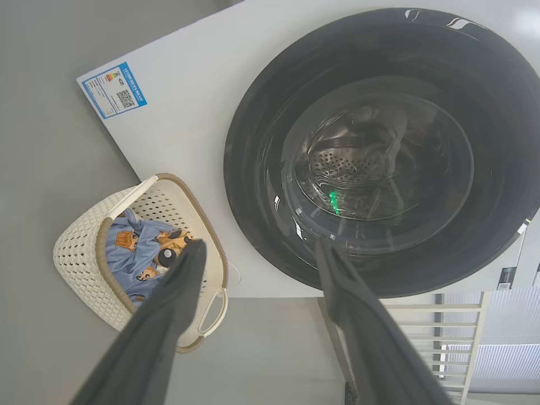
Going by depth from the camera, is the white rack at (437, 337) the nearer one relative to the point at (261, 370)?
no

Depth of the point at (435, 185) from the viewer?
I'd estimate 45.1 cm.

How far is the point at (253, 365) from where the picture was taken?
Roughly 93.2 cm.

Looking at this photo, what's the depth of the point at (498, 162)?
It's 37.4 cm away.

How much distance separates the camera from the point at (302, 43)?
About 33.8 cm.

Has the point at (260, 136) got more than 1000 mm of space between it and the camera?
no

